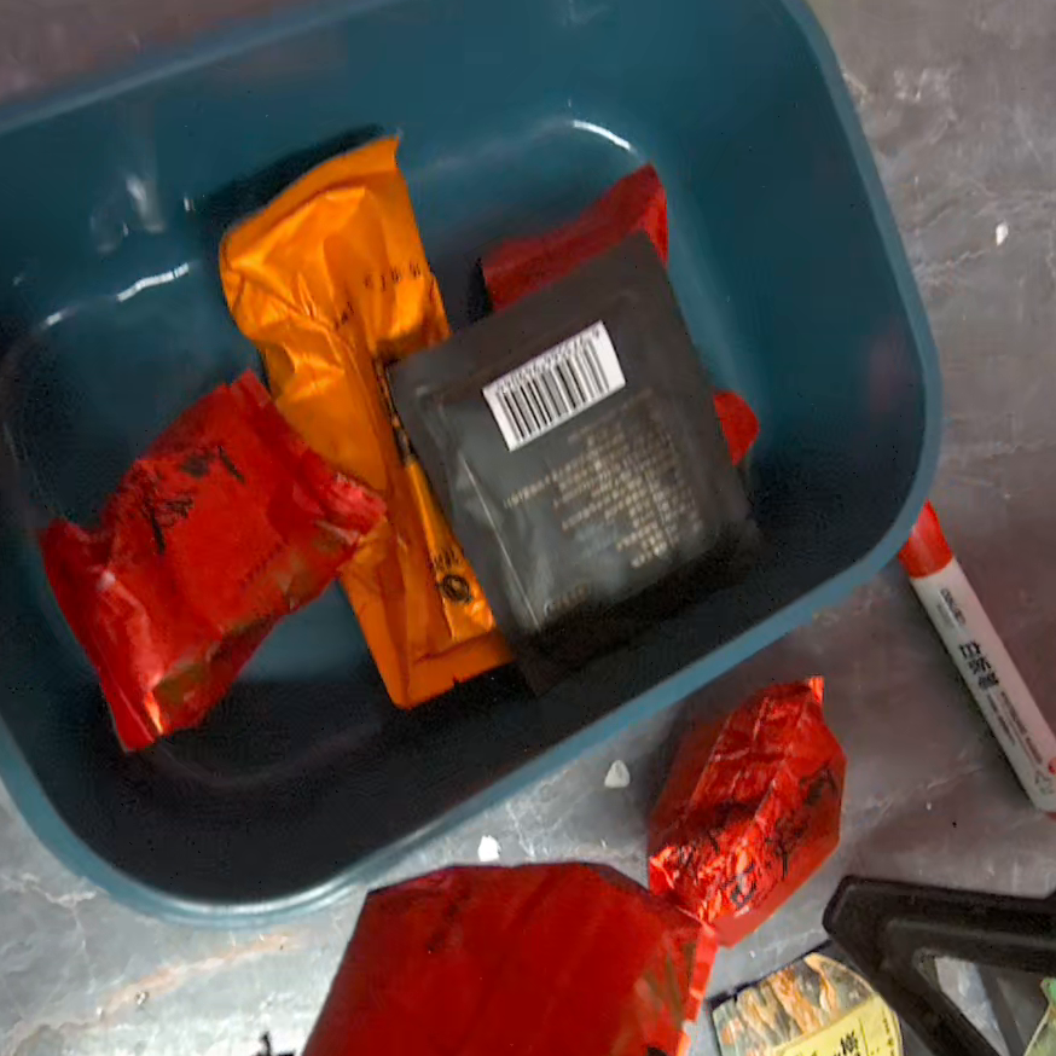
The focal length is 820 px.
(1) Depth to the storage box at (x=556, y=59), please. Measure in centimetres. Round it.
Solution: Approximately 22 cm.
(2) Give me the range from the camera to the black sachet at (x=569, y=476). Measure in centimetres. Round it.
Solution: It's 21 cm away.
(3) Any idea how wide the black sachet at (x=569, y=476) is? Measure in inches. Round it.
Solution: I'd say 3 in.
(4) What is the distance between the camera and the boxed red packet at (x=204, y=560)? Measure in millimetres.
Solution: It's 190 mm away.
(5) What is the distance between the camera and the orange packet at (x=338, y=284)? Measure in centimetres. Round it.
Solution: That's 21 cm.
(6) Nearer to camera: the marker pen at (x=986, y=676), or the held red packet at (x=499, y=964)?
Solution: Going with the held red packet.
